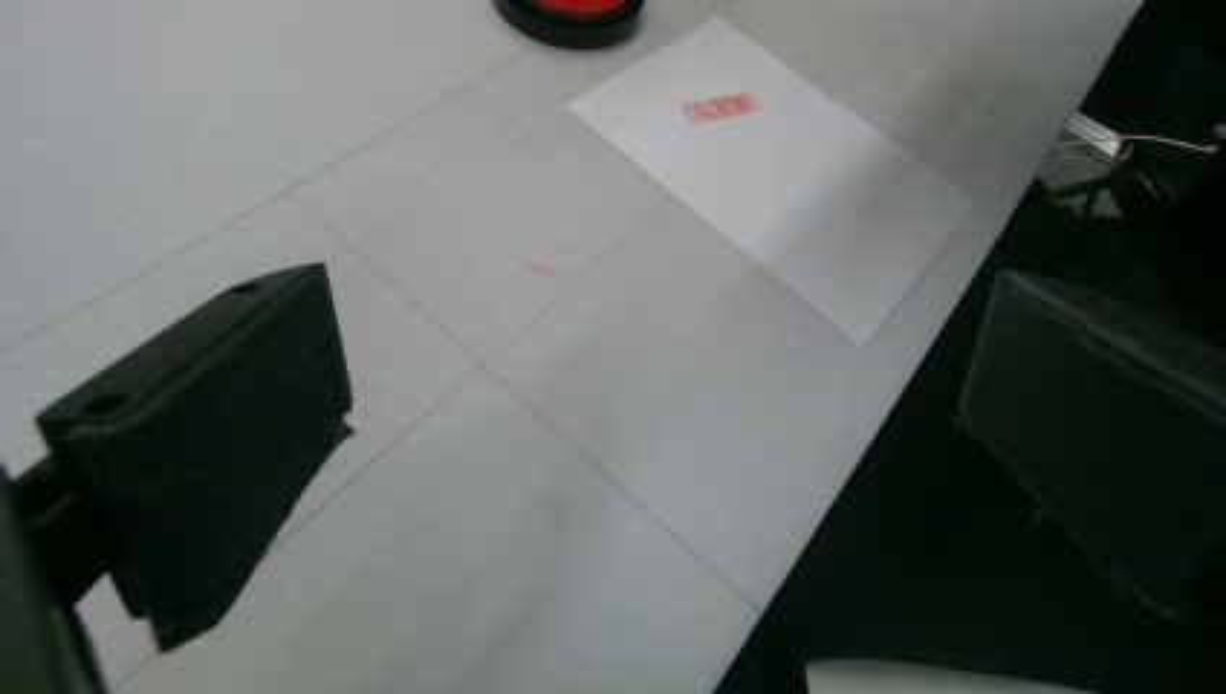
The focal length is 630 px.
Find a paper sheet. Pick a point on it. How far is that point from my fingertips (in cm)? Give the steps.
Where the fingertips would meet: at (640, 320), depth ≈ 10.8 cm
Paper sheet: at (813, 195), depth ≈ 25.6 cm
Forward = object depth − fingertip depth = 25.6 − 10.8 = 14.8 cm
Right of the fingertips ≈ 7.7 cm
Down from the fingertips ≈ -5.8 cm
Straight-line distance = √(forward² + right² + down²) = √(14.8² + 7.7² + (-5.8)²) = 17.7 cm
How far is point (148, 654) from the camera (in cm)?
14.2
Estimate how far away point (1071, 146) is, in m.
1.291
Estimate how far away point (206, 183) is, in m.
0.205
